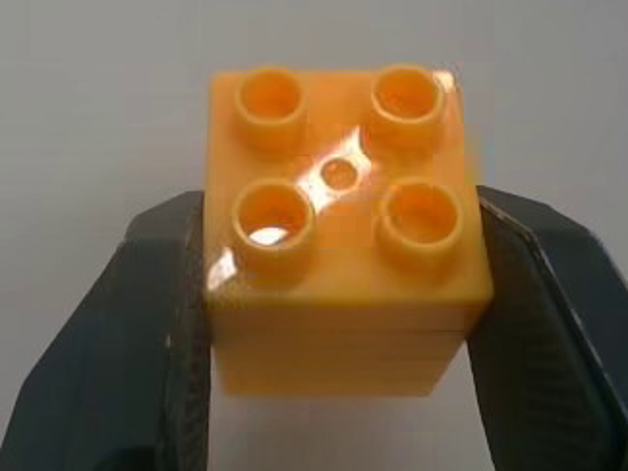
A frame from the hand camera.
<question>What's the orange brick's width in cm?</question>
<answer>approximately 3.1 centimetres</answer>
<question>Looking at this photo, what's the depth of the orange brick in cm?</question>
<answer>approximately 8.5 centimetres</answer>
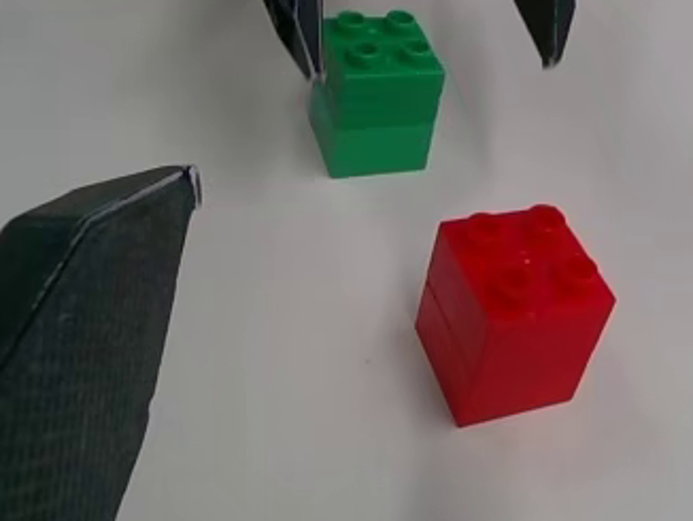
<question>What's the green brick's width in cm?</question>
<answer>approximately 3.2 centimetres</answer>
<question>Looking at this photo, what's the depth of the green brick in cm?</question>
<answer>approximately 23.1 centimetres</answer>
